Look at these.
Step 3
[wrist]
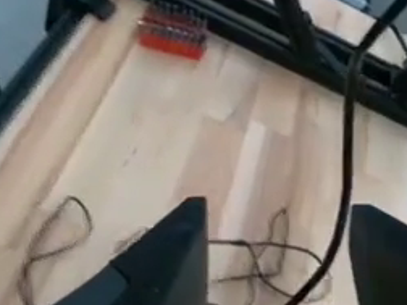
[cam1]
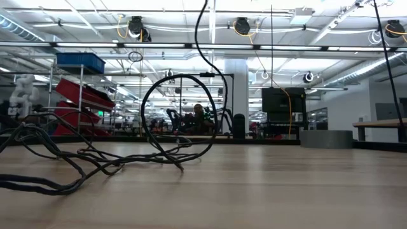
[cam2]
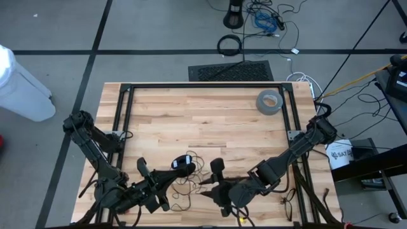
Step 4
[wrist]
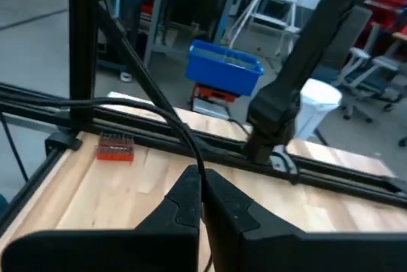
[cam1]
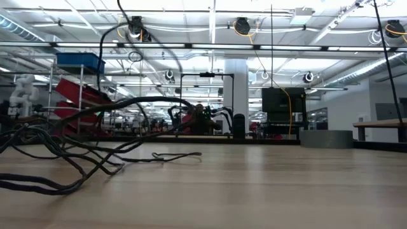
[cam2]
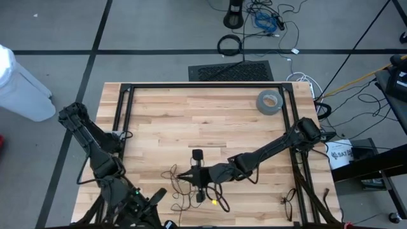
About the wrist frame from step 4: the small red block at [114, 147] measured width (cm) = 6.3
